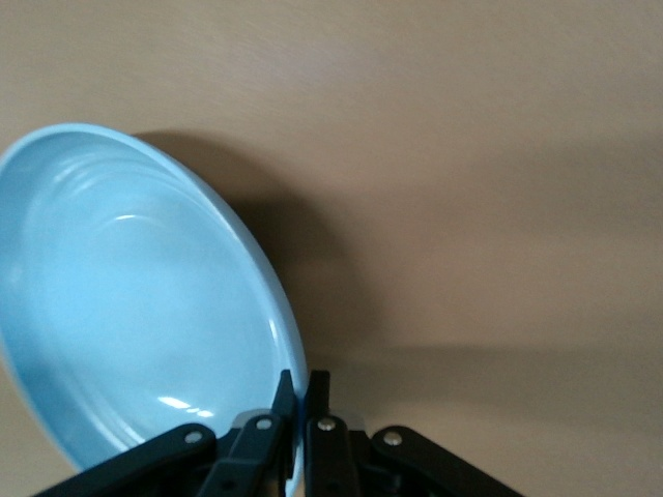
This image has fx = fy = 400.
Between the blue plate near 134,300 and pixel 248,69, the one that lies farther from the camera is the blue plate near 134,300.
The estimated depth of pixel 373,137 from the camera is 149 mm.
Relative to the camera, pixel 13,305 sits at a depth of 201 mm.
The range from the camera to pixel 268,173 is 166 mm.
